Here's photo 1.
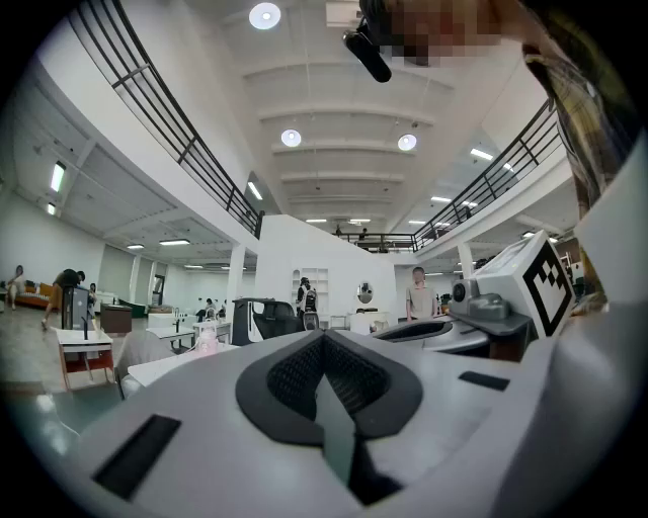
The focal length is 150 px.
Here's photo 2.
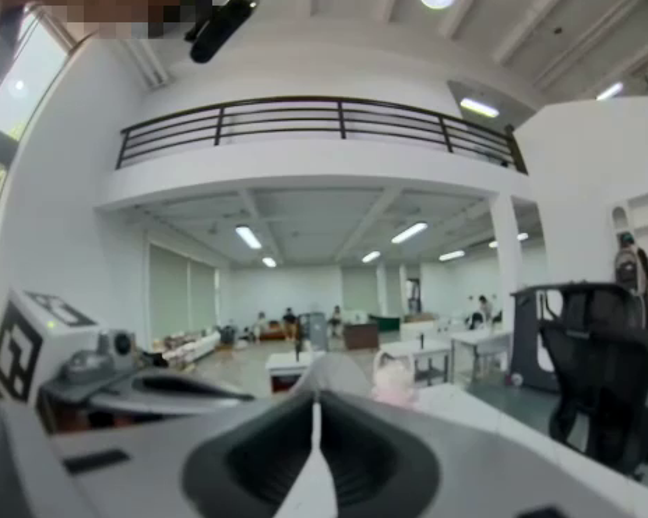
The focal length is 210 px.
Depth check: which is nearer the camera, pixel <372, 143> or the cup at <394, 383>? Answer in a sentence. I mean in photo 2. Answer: The closer one is the cup at <394, 383>.
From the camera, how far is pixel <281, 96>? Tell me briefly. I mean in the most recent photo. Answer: 250 centimeters, roughly.
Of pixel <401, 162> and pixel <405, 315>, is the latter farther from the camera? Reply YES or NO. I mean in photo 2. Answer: YES
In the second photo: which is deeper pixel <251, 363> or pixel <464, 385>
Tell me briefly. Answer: Pixel <251, 363>, by depth.
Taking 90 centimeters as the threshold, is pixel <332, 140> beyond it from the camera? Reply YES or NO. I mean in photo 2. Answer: YES
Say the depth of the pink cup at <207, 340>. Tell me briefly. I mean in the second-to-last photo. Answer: Depth: 62 centimeters.
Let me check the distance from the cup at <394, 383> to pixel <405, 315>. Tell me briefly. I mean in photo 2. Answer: roughly 679 centimeters
